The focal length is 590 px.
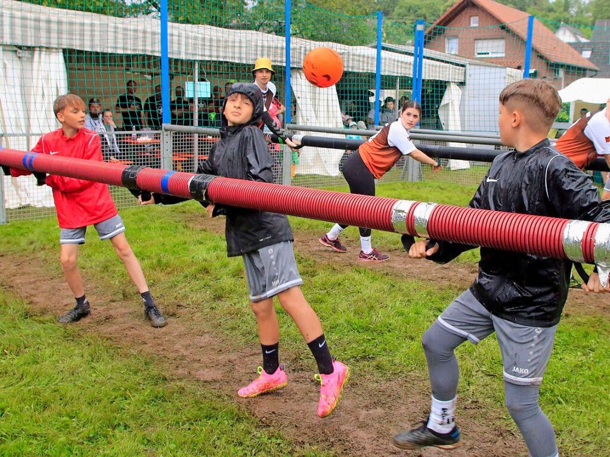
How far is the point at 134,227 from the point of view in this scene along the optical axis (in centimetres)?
785

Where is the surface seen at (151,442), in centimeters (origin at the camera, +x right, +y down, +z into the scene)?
(-80, 111, 306)

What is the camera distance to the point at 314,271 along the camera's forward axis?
6004 millimetres

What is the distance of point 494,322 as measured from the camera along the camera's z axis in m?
2.52

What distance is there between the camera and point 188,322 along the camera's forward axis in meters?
4.80

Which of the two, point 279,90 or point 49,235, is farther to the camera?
point 279,90

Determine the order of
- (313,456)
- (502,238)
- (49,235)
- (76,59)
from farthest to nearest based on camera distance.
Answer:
(76,59), (49,235), (313,456), (502,238)

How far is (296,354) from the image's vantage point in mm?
4137

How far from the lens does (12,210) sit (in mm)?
8656

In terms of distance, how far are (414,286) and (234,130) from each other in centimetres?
280

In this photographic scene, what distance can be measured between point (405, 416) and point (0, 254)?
5.38 m

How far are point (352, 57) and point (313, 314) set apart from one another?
31.1 ft

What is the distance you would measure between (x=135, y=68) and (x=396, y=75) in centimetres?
581

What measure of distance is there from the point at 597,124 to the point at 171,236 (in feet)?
16.1

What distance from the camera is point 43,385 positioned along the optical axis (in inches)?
143

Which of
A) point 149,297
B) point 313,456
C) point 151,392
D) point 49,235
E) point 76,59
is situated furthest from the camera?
point 76,59

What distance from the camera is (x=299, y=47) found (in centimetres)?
1105

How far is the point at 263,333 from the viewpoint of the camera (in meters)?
3.56

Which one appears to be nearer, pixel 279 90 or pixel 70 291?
pixel 70 291

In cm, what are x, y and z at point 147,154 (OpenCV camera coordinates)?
(-241, -113, 902)

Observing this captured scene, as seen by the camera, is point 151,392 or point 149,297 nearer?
point 151,392

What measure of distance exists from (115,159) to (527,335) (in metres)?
7.80

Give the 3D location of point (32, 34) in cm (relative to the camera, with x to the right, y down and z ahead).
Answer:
(-427, -305, 921)
